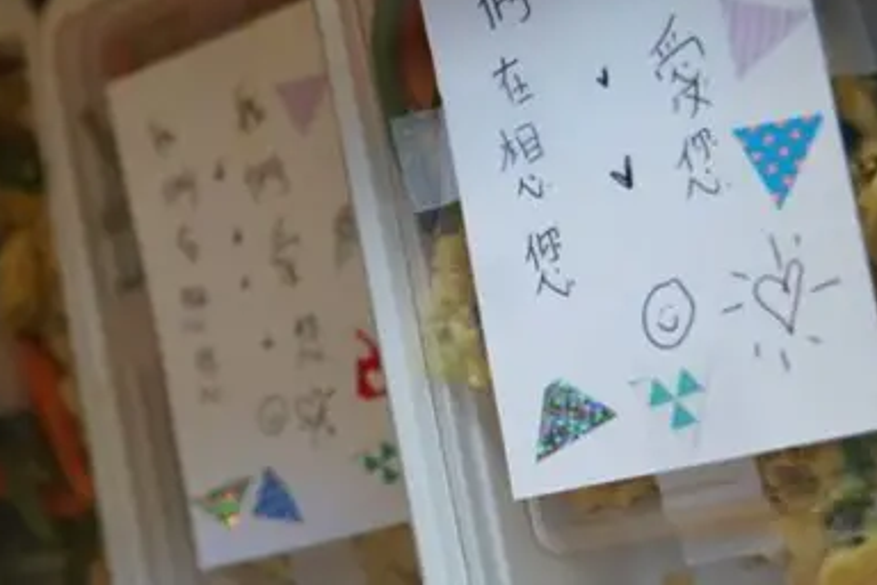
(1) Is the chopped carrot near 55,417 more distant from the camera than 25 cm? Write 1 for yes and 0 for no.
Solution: 1
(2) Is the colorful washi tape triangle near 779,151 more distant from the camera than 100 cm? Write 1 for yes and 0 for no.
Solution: 0
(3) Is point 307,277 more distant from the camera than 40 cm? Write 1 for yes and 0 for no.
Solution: 1
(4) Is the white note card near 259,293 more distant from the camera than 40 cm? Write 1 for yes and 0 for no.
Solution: 1
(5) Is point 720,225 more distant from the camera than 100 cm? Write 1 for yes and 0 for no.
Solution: 0
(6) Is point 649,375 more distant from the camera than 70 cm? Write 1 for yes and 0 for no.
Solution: 0
